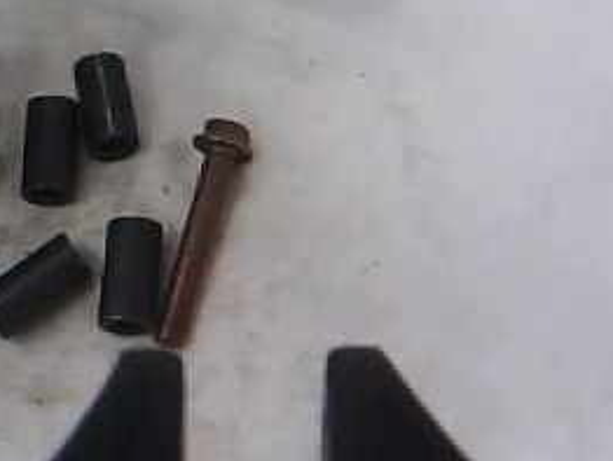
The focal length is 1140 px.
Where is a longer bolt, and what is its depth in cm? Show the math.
Location: (223, 141)
Edge pixels: (185, 343), (228, 121)
Size in pixels = sqrt((228 - 185)^2 + (343 - 121)^2) = 226 px
Physical size: about 7.3 cm
Distance from the camera = focal length * physical size / size in pixels = 1140 * 7.3 / 226 = 36.8 cm
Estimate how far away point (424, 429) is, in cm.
9.8
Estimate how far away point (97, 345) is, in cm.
36.0
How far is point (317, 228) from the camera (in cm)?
36.8
